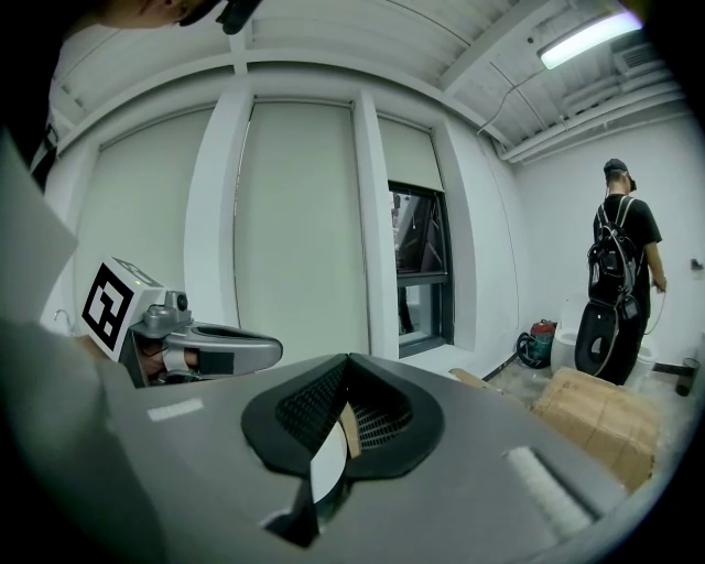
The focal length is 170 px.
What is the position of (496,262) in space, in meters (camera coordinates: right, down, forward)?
(1.315, -0.129, 1.227)

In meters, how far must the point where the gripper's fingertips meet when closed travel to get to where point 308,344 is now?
0.943

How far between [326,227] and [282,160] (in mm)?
549

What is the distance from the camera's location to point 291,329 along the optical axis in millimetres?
917

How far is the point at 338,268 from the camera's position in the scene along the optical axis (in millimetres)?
1005

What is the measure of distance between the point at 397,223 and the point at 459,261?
0.631 metres

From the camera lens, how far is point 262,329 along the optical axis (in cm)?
86.9

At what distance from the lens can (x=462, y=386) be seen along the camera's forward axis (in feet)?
0.211

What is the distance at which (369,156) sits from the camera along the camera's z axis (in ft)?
2.931

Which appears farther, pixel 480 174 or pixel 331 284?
pixel 480 174

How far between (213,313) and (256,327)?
25.3 cm

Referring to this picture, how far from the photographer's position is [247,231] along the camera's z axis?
0.852 meters

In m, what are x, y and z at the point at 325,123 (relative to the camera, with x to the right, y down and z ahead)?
(-0.195, -1.161, 0.992)

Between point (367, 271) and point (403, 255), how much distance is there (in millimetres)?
568

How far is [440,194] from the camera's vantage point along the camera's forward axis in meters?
1.338

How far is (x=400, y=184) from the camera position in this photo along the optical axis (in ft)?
3.945

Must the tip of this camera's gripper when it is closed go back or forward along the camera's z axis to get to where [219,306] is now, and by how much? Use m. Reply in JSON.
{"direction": "forward", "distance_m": 0.583}

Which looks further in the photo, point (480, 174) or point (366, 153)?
point (480, 174)

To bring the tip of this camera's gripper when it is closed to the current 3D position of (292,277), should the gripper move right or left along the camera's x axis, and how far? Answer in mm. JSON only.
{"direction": "left", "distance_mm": 329}

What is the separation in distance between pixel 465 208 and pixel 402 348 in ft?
4.255

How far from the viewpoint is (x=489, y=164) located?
4.256 ft

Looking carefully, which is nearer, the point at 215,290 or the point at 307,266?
the point at 215,290

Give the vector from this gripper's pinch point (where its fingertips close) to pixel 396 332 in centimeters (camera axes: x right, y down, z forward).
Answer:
(26.3, 26.3, 80.0)

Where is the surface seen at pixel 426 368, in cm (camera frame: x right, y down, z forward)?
(55.6, 67.5, 107.4)

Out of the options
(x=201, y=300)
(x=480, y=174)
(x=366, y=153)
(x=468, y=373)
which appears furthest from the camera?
(x=480, y=174)

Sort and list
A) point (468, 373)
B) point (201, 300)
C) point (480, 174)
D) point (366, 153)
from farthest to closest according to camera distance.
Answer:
point (480, 174) > point (366, 153) > point (468, 373) > point (201, 300)

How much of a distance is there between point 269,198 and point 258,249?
12.42 inches
